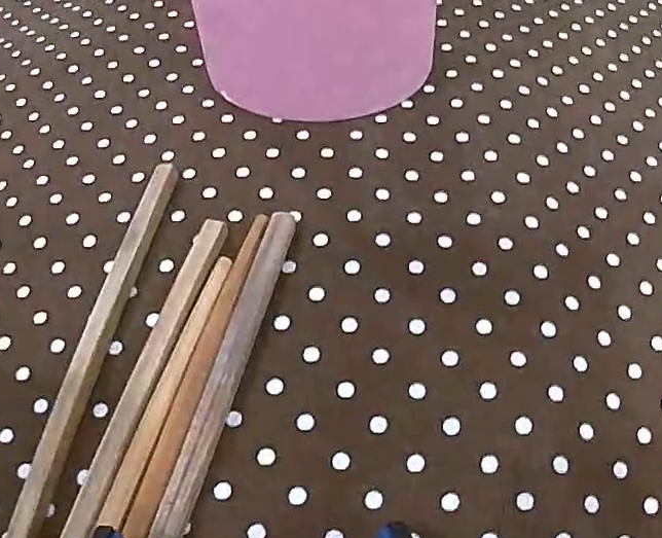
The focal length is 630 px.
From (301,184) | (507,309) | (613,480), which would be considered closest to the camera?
(613,480)

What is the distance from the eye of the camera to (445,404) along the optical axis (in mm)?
143

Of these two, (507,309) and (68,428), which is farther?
(507,309)

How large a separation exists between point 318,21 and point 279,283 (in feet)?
0.24

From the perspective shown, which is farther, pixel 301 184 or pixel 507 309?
pixel 301 184

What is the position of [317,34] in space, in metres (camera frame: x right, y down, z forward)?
(-0.002, -0.067, 0.174)

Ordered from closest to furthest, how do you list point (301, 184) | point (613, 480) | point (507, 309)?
point (613, 480)
point (507, 309)
point (301, 184)

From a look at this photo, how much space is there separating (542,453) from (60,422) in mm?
113

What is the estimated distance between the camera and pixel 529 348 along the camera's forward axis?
152 mm

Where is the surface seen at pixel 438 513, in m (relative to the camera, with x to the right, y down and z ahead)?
(0.024, 0.051, 0.128)

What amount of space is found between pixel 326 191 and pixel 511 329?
0.216 ft

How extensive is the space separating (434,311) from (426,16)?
0.10 meters

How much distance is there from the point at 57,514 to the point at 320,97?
14.0cm

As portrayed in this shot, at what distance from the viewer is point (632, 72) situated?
22.4cm

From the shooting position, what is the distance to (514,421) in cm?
14.0

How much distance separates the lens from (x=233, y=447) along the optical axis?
13.7 centimetres

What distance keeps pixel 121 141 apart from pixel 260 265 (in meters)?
0.08

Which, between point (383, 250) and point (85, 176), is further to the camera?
point (85, 176)

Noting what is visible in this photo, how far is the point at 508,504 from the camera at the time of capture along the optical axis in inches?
5.06

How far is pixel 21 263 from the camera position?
0.17 m

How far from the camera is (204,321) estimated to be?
6.05 inches

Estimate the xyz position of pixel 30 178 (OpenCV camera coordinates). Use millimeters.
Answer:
(-97, -33, 192)

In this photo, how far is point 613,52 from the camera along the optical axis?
9.09 inches
